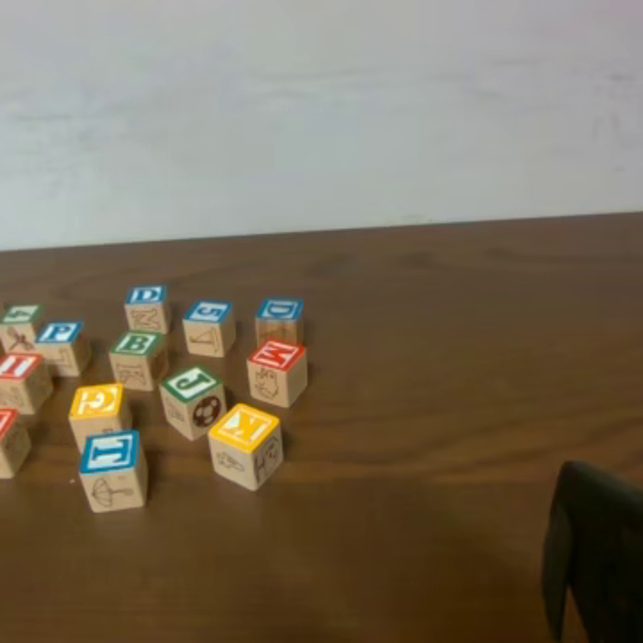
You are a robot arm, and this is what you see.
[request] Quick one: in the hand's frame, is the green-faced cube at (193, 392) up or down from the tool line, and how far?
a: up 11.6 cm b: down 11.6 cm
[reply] b: down 11.6 cm
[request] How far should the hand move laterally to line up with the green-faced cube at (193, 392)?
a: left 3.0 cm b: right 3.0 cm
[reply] a: left 3.0 cm
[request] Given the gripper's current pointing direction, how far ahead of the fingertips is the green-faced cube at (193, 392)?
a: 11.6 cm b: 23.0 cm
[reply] b: 23.0 cm
